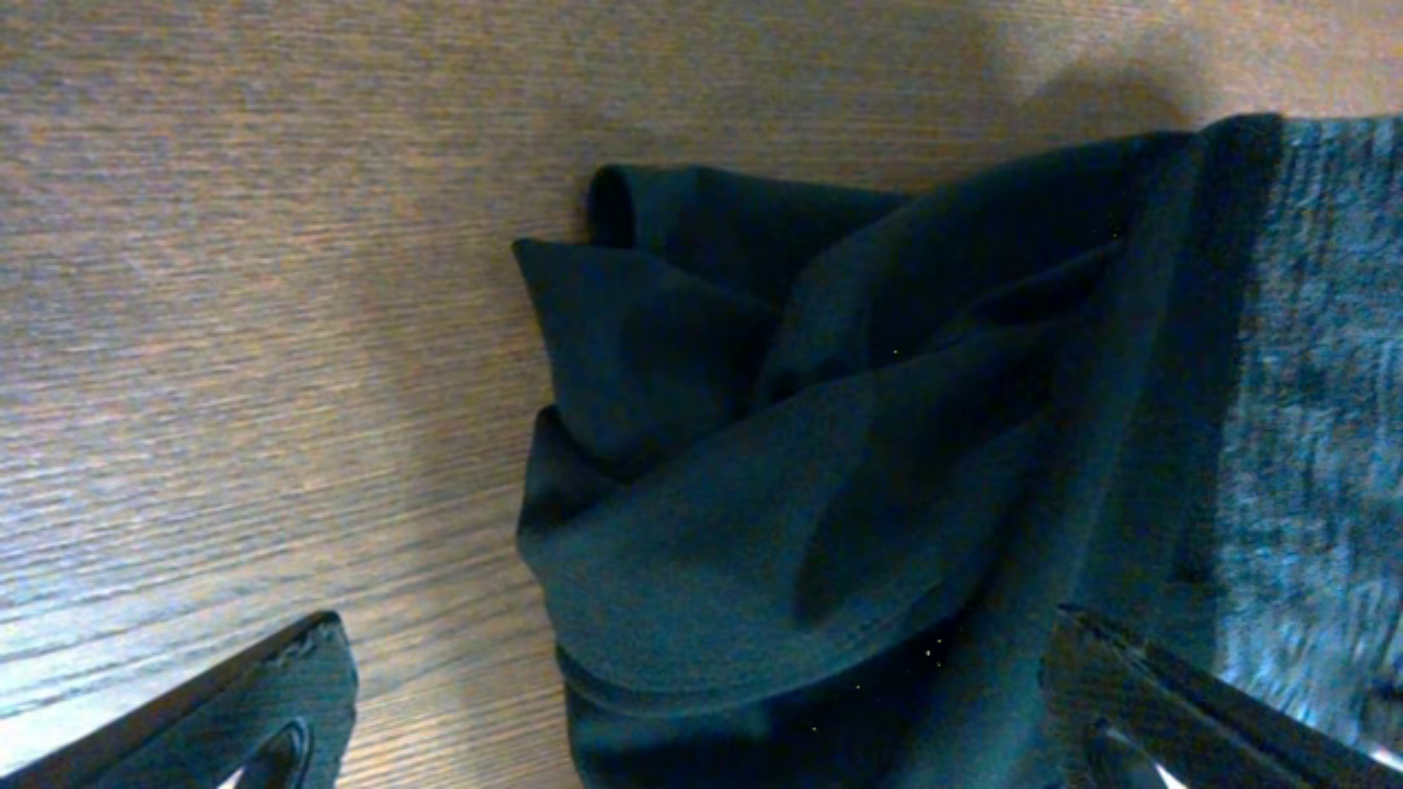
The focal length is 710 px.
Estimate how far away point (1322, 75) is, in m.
0.231
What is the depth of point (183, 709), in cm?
6.7
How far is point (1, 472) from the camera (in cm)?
12.1
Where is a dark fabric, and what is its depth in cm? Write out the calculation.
Pixel: (880, 437)
Edges: (532, 461), (1220, 451)
Size in pixels = sqrt((1220 - 532)^2 + (461 - 451)^2) = 688 px
Actual size: about 14.4 cm
Distance from the camera = focal length * actual size / size in pixels = 710 * 14.4 / 688 = 14.9 cm
